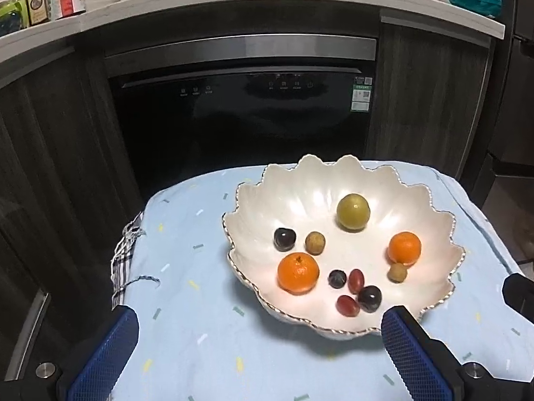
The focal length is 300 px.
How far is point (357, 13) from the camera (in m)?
0.456
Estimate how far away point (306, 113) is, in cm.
61.7
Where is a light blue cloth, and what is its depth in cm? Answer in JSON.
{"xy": [243, 378], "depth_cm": 25.9}
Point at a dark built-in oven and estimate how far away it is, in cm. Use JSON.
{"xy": [243, 107], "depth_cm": 60.8}
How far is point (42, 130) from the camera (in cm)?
39.3
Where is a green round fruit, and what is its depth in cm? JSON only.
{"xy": [353, 212], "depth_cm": 37.3}
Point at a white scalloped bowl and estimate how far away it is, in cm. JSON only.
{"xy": [417, 204], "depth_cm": 36.6}
